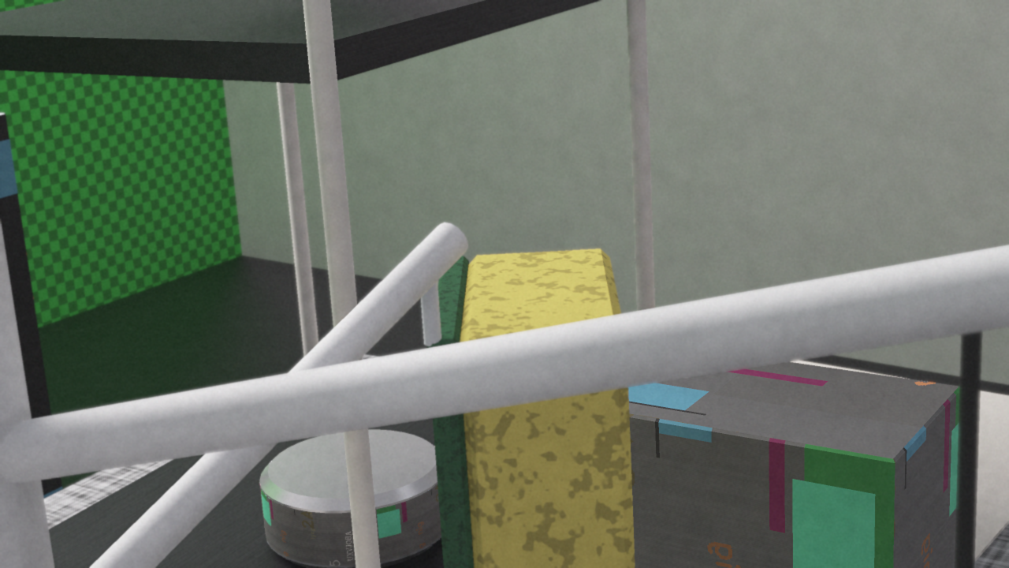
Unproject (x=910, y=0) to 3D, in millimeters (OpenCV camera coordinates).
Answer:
(776, -542, 3013)

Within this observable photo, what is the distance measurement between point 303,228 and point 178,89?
10.852 feet

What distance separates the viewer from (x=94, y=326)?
3807 mm

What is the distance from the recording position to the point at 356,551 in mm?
591

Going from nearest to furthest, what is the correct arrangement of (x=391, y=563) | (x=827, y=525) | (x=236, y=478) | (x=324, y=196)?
1. (x=236, y=478)
2. (x=827, y=525)
3. (x=324, y=196)
4. (x=391, y=563)

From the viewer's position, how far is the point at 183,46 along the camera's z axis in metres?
0.568

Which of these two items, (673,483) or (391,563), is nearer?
(673,483)

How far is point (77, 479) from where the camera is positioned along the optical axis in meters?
2.920

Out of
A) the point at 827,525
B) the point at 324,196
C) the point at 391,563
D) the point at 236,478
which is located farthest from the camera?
the point at 391,563

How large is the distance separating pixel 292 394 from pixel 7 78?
12.044 ft

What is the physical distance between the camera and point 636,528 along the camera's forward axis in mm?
471

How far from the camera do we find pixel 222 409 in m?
0.204

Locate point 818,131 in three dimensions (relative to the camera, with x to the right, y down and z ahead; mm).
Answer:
(639, -310, 3202)

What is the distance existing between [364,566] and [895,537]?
23.1 cm

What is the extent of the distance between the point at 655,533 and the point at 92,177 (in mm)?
3604

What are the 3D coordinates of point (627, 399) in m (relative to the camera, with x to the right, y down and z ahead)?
(0.024, 0.022, 0.304)

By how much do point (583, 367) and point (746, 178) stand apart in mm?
3196

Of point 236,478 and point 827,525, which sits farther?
point 827,525

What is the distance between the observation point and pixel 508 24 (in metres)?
0.648

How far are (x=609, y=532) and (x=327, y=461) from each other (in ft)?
1.374

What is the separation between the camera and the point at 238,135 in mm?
4224

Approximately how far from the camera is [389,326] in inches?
11.28
